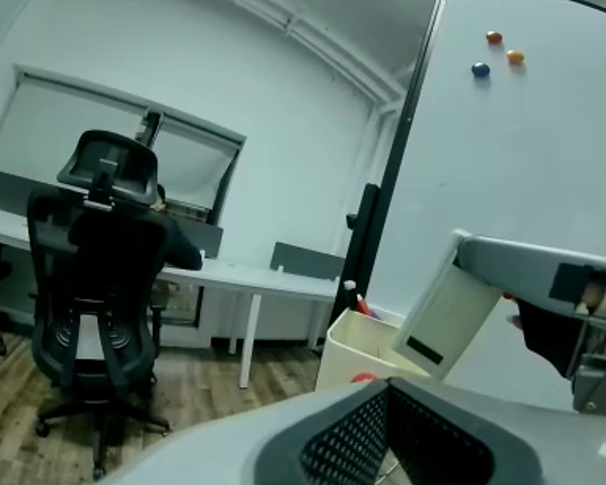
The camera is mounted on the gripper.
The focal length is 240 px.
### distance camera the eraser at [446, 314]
14 centimeters

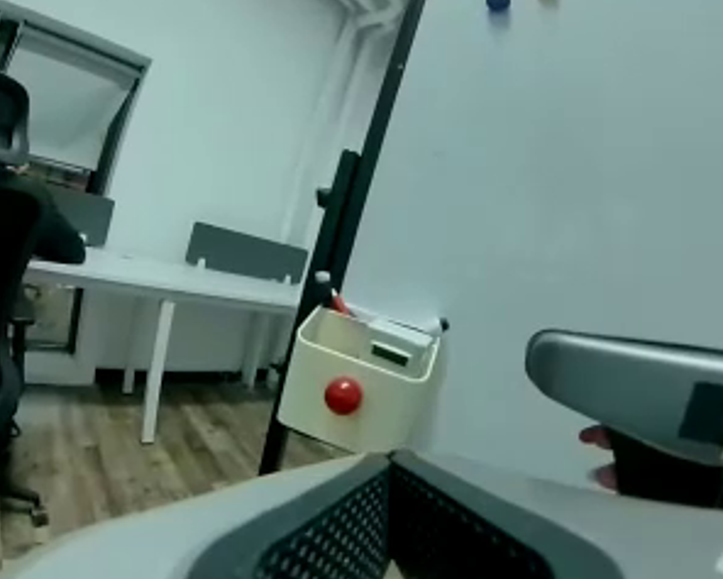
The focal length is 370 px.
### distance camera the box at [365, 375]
30 centimeters

